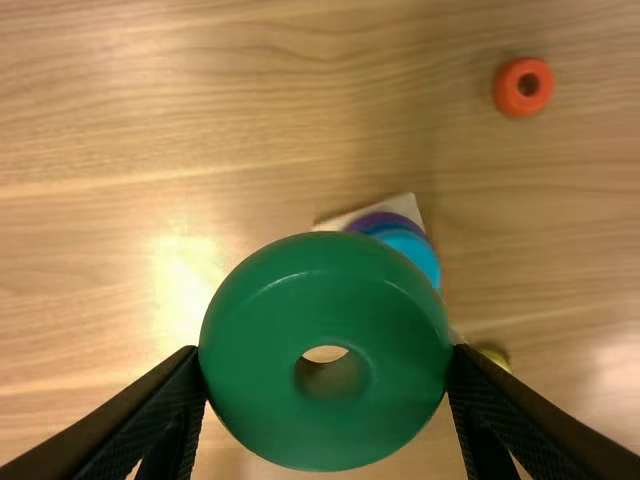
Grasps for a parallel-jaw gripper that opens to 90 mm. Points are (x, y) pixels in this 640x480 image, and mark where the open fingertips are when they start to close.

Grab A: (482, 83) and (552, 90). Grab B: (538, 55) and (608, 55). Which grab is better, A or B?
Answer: A

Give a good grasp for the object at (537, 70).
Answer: [[508, 48], [525, 130]]

